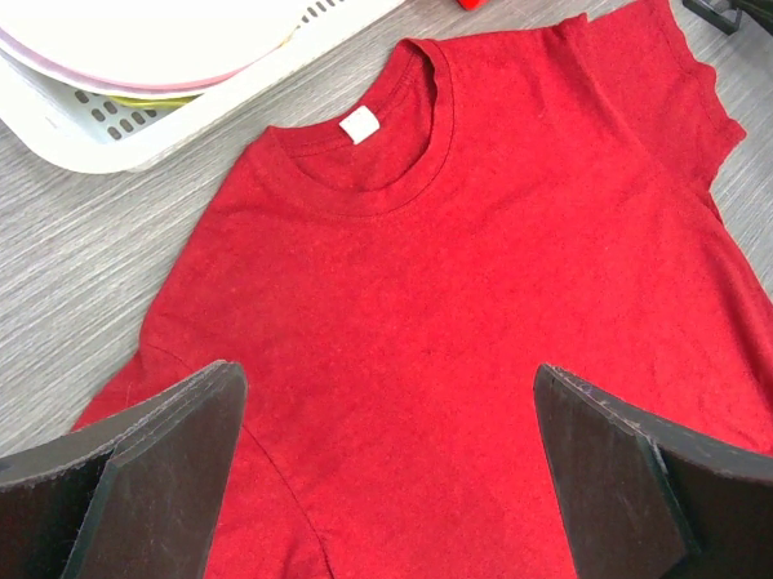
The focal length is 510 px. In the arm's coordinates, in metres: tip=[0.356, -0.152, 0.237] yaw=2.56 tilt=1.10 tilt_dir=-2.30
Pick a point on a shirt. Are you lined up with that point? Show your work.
Shirt: pixel (478, 323)
Where the gripper would land if lowered straight down: (306, 399)
Error right in the image ≈ 0.133 m
Error up in the image ≈ 0.061 m
Image right, in the arm's axes = (cos(yaw), sin(yaw)) = (cos(2.56), sin(2.56)) = (-0.836, 0.549)
Image up, in the arm's axes = (-sin(yaw), cos(yaw)) = (-0.549, -0.836)
Move = error right * image right + error up * image up = 0.133 * (-0.836, 0.549) + 0.061 * (-0.549, -0.836) = (-0.145, 0.022) m
Goal = tip + move = (0.356, -0.152) + (-0.145, 0.022) = (0.211, -0.130) m
Distance to move = sqrt((-0.145)^2 + 0.022^2) = 0.147 m
Lined up (within 0.02 m)? 0.147 >= 0.02, so no
